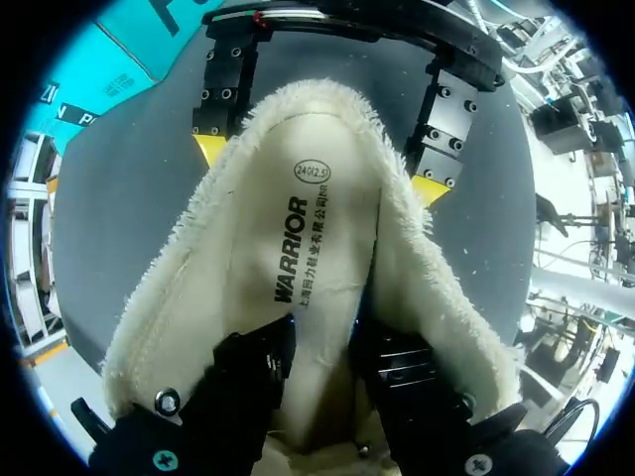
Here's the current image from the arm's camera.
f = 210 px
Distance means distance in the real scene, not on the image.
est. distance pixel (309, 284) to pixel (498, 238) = 16cm.
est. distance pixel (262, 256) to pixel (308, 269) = 2cm.
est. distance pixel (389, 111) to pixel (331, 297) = 12cm.
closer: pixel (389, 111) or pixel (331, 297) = Pixel (331, 297).
